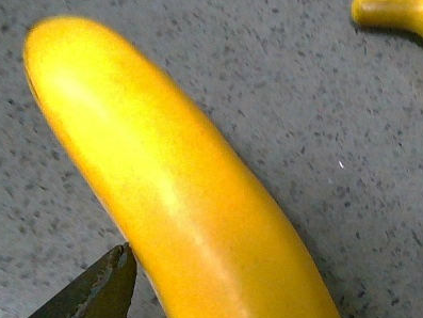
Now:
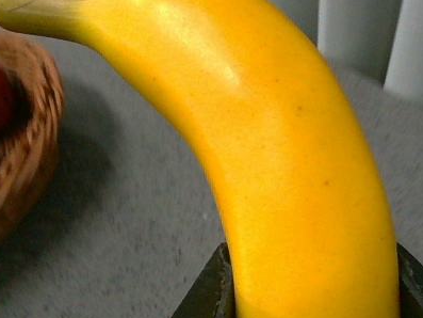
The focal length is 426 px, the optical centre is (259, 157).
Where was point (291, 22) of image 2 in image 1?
moved
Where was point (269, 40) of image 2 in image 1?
moved
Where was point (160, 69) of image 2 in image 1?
moved
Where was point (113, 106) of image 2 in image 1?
out of view
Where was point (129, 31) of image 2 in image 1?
moved
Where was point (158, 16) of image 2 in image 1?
moved
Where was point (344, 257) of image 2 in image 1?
moved
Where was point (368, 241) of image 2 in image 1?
moved
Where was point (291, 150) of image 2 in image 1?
moved
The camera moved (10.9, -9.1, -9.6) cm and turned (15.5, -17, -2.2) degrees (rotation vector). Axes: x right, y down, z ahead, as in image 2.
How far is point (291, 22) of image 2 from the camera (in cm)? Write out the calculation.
Same point in image 1: it moved, so can't triangulate
Depth by eye ≈ 9.3 cm
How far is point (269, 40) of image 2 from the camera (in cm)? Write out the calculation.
Same point in image 1: it moved, so can't triangulate
Depth by eye ≈ 8.5 cm
